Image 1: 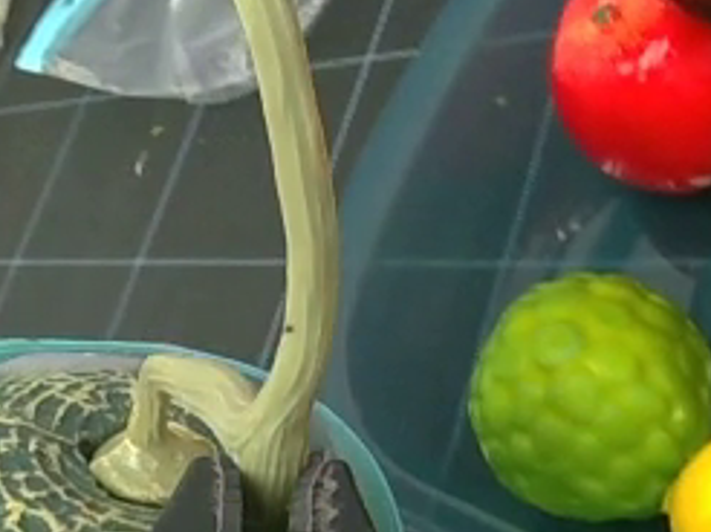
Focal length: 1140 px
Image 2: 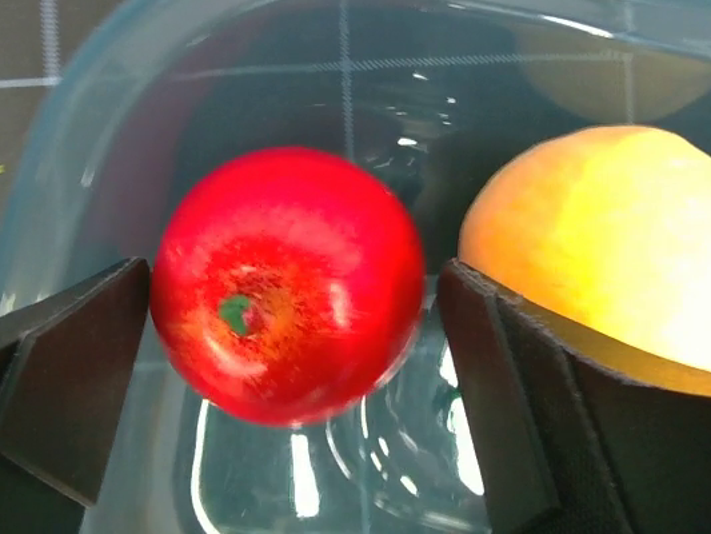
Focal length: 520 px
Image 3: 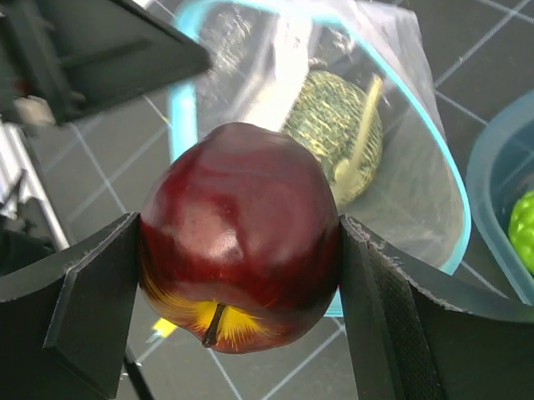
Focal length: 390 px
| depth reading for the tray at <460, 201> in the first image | 46.2 cm |
